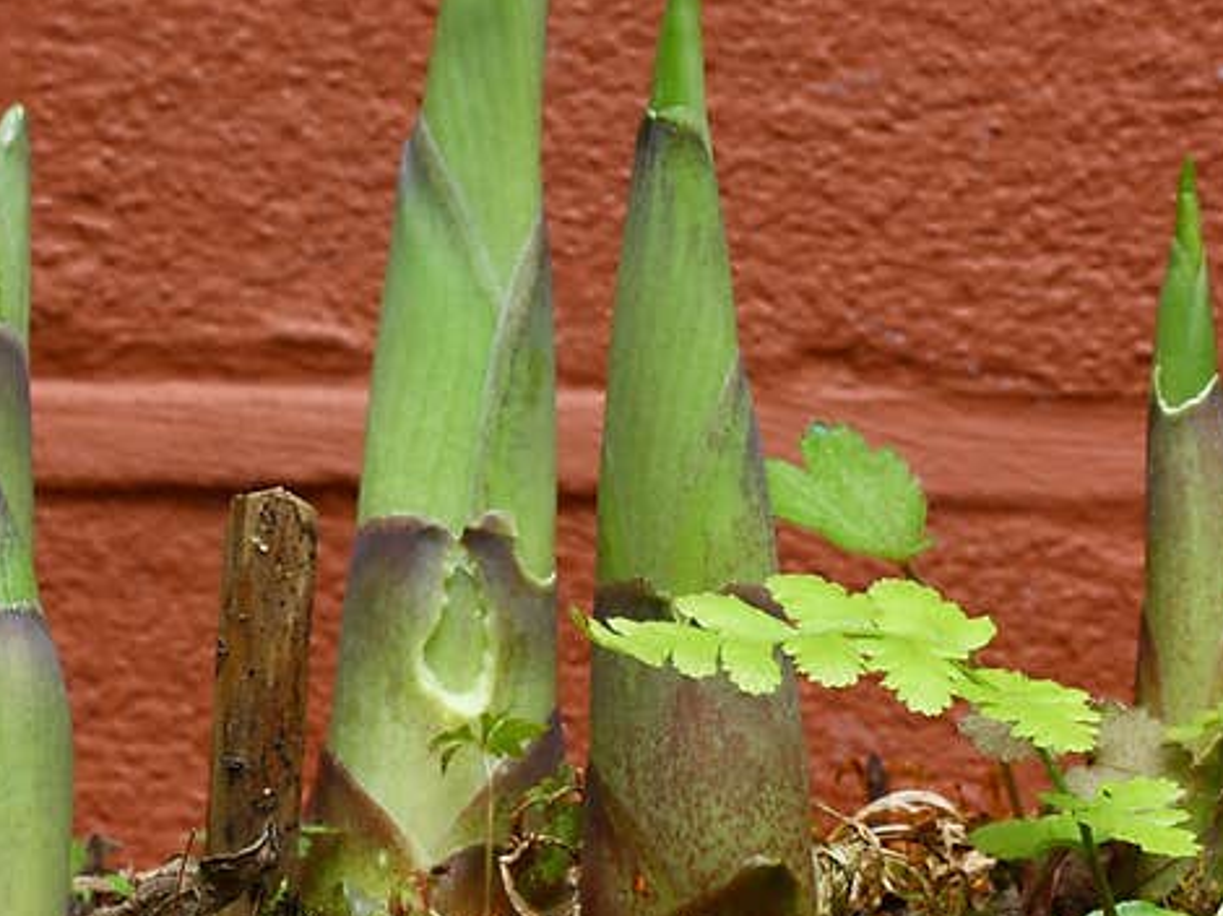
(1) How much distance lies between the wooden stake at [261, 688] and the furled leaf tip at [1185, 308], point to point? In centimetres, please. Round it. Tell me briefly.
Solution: About 13 cm.
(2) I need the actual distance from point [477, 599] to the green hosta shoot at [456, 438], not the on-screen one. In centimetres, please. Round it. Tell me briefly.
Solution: Approximately 2 cm.
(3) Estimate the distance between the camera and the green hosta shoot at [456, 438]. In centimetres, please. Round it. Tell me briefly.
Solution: Approximately 48 cm.
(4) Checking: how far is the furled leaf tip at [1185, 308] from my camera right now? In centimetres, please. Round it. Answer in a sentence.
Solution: It's about 49 cm away.
